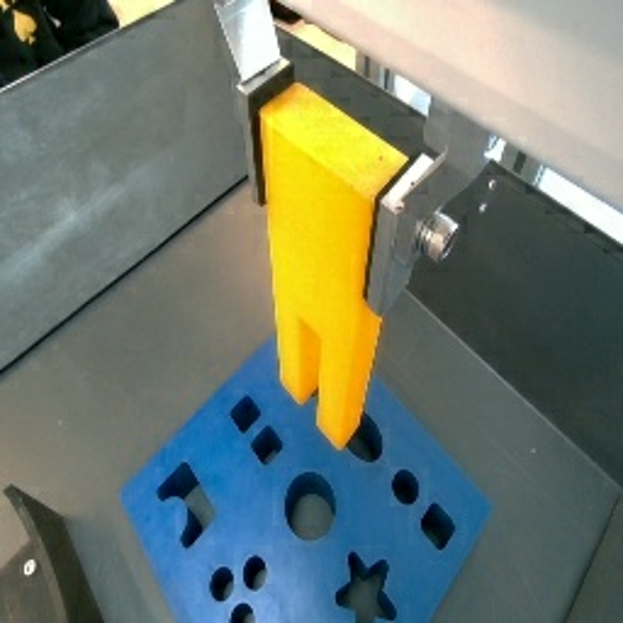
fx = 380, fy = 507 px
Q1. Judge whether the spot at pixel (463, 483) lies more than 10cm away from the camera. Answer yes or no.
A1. yes

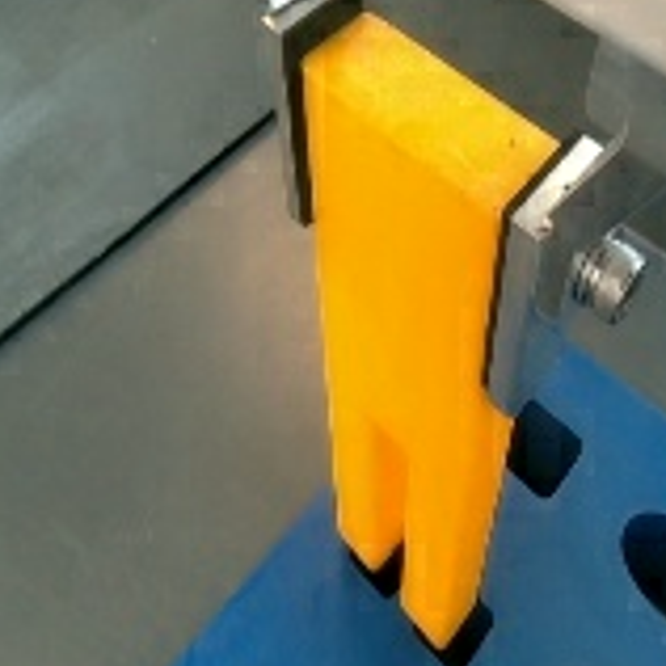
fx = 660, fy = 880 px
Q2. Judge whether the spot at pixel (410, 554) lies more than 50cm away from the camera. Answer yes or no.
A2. no

